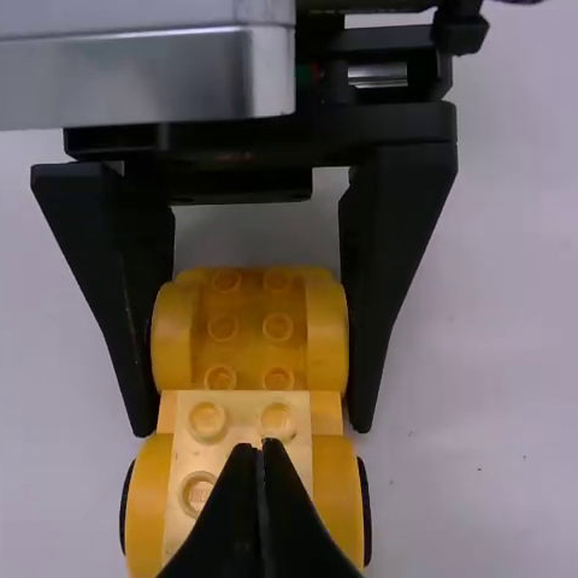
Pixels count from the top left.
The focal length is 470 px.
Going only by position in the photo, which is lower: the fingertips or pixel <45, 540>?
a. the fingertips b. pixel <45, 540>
b

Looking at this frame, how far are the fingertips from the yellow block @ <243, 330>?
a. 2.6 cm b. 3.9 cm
b

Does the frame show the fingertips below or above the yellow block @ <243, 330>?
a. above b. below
b

